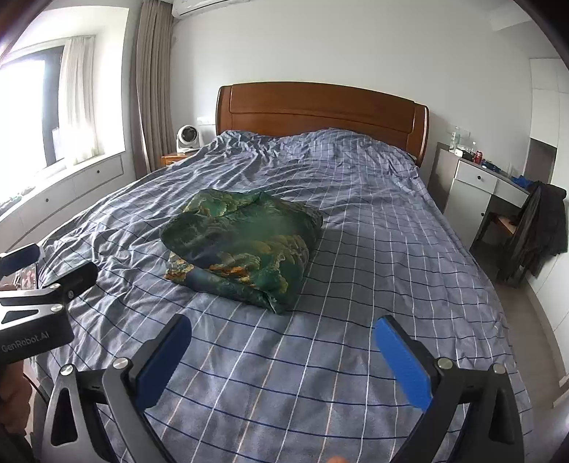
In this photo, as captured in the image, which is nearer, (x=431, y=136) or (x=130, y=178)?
(x=431, y=136)

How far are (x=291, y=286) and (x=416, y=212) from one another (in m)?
0.733

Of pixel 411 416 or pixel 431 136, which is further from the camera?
pixel 431 136

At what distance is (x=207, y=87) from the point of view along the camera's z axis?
1.859 metres

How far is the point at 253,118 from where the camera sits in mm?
1768

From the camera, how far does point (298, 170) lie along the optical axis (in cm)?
119.0

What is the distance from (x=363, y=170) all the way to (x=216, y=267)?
1182mm

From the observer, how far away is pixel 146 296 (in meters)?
0.360

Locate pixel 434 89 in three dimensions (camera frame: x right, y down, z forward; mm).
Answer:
(1296, -1262, 1321)

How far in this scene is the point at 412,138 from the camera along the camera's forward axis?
1510 mm

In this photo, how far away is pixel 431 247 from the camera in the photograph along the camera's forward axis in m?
0.580

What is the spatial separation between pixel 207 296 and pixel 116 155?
2232 millimetres

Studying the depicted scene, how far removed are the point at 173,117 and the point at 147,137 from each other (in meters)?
0.443

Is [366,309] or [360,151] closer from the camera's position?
[366,309]

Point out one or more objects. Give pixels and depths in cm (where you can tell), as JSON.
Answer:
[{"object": "desk", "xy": [480, 182]}, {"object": "bed", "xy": [378, 288], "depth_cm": 41.9}, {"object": "green patterned garment", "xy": [243, 245]}]

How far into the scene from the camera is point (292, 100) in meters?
1.639

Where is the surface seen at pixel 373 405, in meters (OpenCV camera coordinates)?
(0.117, 0.220, 0.207)

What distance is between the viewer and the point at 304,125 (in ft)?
5.552
